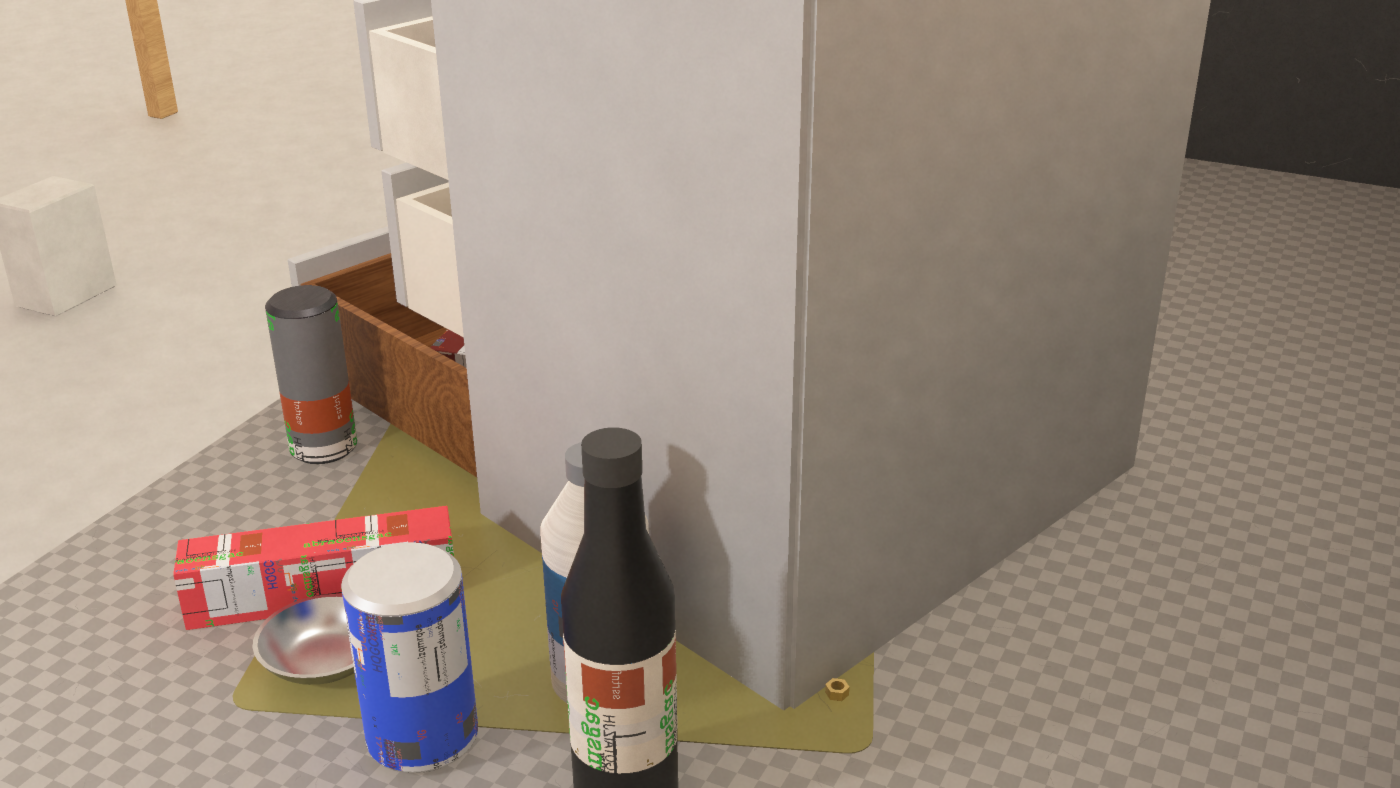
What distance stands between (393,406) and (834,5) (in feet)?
1.95

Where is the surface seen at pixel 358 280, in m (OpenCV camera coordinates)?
(-0.290, -0.096, 1.228)

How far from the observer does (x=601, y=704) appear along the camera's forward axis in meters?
0.76

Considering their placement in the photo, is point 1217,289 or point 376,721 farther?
point 1217,289

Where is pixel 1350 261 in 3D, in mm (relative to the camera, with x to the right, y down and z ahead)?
(657, -134, 1462)

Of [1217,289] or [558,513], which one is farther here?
[1217,289]

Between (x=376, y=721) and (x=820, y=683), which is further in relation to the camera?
(x=820, y=683)

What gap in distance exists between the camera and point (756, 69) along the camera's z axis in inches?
28.00

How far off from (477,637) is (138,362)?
6.344 ft

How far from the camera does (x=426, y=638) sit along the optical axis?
2.600ft

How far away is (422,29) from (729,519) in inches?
16.44

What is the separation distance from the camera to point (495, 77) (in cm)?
86.9

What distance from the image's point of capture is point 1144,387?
1.09m

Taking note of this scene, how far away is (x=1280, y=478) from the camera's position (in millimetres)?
1111

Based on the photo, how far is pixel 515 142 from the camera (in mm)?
878

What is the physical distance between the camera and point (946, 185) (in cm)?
80.5

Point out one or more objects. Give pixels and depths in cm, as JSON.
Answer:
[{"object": "bottle", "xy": [619, 630], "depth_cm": 73.7}, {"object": "can", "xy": [411, 656], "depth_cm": 79.4}]

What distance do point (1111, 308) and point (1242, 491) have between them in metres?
0.20
